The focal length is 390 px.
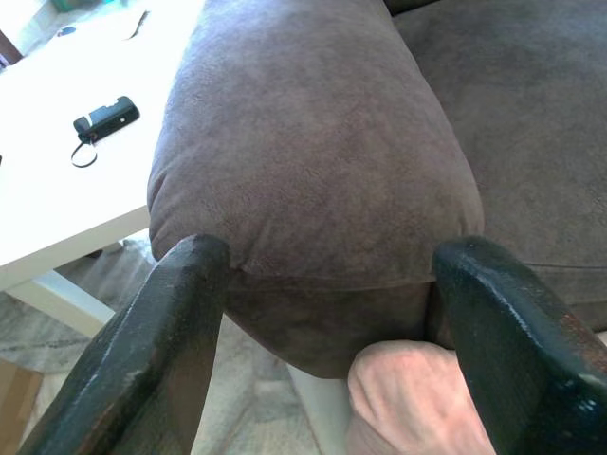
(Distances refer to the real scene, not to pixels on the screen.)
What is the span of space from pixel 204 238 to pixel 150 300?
0.029 m

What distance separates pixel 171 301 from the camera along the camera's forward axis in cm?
6.7

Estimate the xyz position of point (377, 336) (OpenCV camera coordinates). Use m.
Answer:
(0.078, 0.127, 0.427)

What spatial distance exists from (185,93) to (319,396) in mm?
591

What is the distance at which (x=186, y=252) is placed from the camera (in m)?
0.085

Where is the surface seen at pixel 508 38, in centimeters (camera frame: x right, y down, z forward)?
(25.8, -23.8, 48.8)

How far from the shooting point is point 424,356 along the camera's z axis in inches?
15.91

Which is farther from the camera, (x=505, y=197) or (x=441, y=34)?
(x=441, y=34)

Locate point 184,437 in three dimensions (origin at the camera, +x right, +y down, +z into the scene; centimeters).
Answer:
(-2.2, 3.8, 6.8)

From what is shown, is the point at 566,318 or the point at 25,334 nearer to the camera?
the point at 566,318

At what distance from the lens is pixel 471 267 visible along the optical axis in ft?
0.266

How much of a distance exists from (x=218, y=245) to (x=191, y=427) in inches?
1.59

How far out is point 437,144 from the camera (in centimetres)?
29.2

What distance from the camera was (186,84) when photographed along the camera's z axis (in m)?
0.313

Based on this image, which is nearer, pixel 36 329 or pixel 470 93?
pixel 470 93

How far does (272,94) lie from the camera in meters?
0.274

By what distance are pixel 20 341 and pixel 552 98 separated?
114.6 centimetres

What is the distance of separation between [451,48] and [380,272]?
38.6cm

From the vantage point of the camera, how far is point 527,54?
456mm

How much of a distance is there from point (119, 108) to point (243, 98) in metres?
0.560

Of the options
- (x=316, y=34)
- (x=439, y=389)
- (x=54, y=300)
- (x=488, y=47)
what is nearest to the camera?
(x=316, y=34)

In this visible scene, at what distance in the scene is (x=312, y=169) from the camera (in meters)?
0.241

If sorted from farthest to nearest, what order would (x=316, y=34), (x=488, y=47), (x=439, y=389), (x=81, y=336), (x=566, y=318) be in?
1. (x=81, y=336)
2. (x=488, y=47)
3. (x=439, y=389)
4. (x=316, y=34)
5. (x=566, y=318)
